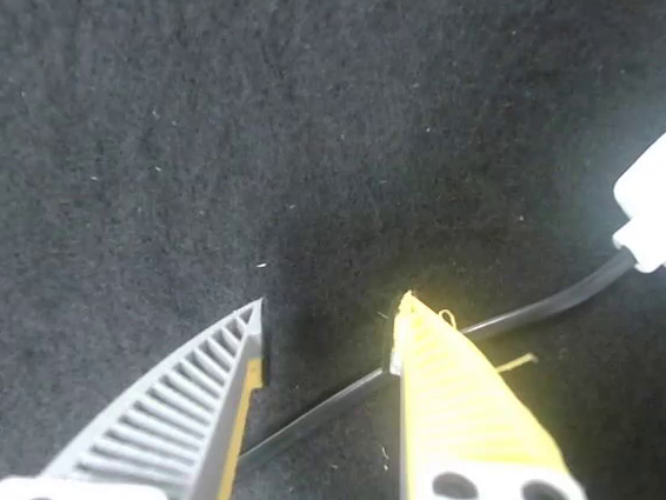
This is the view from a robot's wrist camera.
**What's the z-distance of the point at x=511, y=379 from the camera? Use a full sentence.**
From the viewpoint of this photo, the point at x=511, y=379 is 0.139 m away.

**Report the depth value at the point at x=93, y=54. Use a full sentence.**
As far as I can tell, the point at x=93, y=54 is 0.126 m from the camera.

**How far is the point at x=113, y=233 from where the picture was taken? Use a full sentence.**
The estimated depth of the point at x=113, y=233 from the camera is 0.131 m.

**From where this photo was taken, how far away is the point at x=87, y=230? Use a full sentence.**
Along the camera's viewing axis, the point at x=87, y=230 is 0.131 m out.

**how far away is the point at x=638, y=187 from the camera in this shot
Use a full sentence.**
Relative to the camera, the point at x=638, y=187 sits at a depth of 0.126 m.

